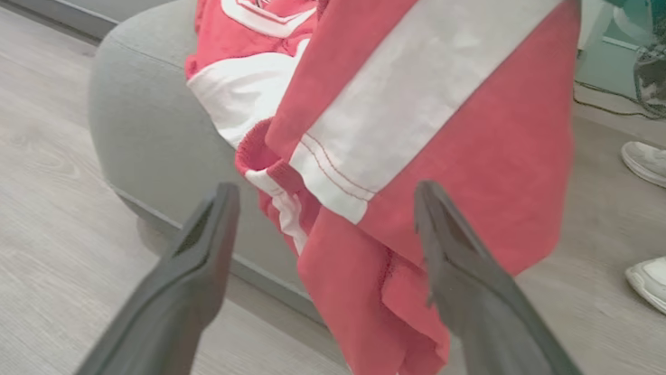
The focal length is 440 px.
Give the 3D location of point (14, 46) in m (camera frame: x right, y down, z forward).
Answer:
(-0.885, -0.388, 1.178)

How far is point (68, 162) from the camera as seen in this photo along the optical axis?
855 millimetres

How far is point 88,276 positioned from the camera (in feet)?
2.214

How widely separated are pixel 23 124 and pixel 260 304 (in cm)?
67.6

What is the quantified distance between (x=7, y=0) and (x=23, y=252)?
1.113m

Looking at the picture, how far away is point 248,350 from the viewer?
626 millimetres

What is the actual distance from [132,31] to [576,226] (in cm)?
91.3

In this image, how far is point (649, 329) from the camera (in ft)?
2.499

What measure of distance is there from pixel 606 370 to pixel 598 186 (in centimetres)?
53.1

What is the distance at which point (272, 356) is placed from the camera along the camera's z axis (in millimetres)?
625

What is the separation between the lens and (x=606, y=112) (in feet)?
4.637

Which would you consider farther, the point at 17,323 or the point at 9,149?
the point at 9,149

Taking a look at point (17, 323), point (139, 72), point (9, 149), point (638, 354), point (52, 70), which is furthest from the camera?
point (52, 70)

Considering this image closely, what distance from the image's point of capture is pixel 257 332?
646 millimetres

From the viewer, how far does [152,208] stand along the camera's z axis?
62.7cm

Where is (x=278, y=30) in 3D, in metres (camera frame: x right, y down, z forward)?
(-0.062, -0.178, 0.487)

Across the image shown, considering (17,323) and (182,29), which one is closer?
(182,29)
